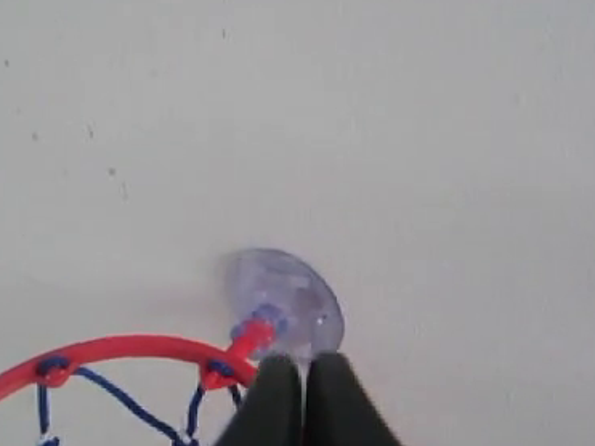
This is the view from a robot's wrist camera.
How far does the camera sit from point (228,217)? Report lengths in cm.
Point (228,217) sits about 22.8 cm away.

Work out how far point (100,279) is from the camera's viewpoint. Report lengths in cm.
Depth: 27.1 cm.

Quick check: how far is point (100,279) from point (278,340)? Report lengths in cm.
7.4 cm or so.

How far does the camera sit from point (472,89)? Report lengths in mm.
Around 172 mm.

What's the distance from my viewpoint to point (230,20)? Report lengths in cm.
Approximately 19.7 cm.

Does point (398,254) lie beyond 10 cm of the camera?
yes

